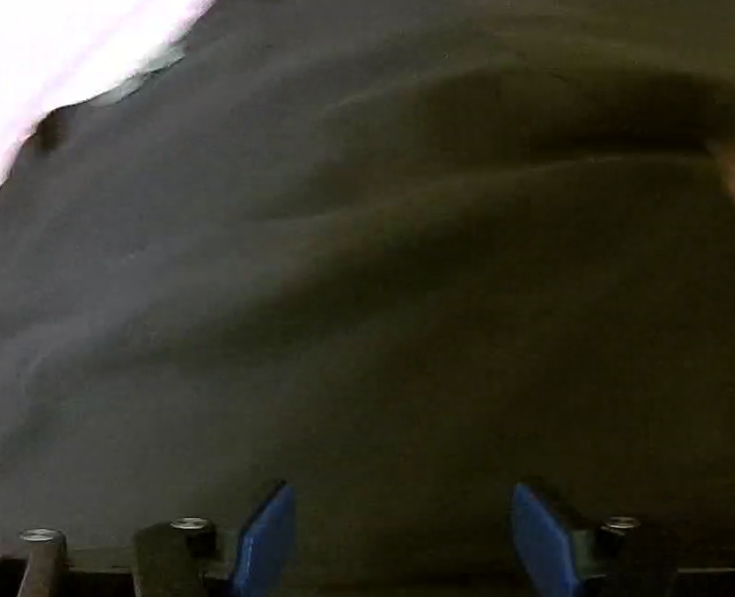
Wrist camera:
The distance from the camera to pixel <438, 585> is 15 cm.
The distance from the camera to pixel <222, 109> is 30 cm.
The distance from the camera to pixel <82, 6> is 47 cm.
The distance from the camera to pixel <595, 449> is 15 cm.
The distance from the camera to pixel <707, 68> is 19 cm.
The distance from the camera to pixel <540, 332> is 17 cm.
